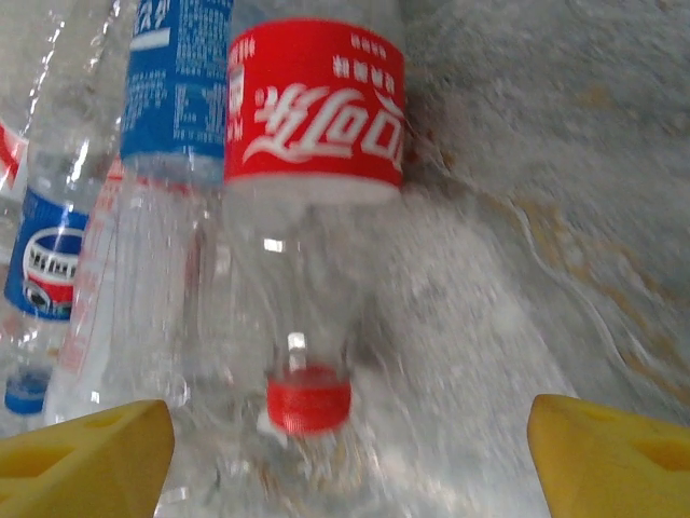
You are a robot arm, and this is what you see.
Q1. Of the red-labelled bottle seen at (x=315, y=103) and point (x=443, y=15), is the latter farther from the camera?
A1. yes

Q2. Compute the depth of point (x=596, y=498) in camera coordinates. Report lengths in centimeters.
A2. 7.0 cm

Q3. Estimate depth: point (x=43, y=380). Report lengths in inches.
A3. 12.0 in

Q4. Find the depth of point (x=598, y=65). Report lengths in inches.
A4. 5.0 in

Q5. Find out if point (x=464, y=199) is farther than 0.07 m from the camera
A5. yes

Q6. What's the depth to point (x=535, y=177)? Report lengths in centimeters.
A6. 13.8 cm

